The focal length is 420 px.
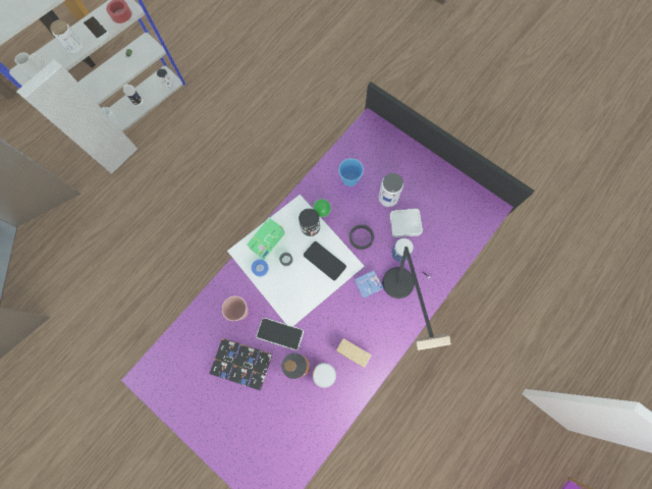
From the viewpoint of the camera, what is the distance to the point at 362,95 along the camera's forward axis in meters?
2.740

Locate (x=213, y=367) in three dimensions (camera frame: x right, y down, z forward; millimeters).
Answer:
(-384, 419, 1433)

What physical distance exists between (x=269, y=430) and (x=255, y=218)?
1.386m

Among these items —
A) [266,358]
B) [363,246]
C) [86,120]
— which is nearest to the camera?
[266,358]

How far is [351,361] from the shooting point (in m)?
1.446

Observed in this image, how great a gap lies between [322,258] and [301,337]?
29.4cm

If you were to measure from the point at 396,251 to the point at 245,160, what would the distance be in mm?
1494

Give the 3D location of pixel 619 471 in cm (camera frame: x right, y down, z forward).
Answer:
(147.0, 113.4, 210.2)

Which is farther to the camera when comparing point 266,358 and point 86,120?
point 86,120

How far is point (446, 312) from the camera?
233.8cm

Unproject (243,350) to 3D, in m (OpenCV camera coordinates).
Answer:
(-0.282, 0.366, 1.446)

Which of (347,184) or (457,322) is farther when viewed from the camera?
(457,322)

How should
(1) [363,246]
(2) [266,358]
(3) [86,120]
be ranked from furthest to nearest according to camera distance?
1. (3) [86,120]
2. (1) [363,246]
3. (2) [266,358]

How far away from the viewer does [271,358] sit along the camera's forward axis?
1454 mm

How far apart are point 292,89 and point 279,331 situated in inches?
72.99

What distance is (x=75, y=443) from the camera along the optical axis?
218.8cm

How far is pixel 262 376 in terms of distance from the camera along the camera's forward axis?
1422mm

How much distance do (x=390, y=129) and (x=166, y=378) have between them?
4.104 ft

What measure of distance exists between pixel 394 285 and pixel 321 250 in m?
0.295

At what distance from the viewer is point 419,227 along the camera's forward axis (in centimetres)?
157.2

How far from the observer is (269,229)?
4.935ft

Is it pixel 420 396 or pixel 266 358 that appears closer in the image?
pixel 266 358

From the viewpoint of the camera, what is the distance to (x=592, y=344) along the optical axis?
227.4cm
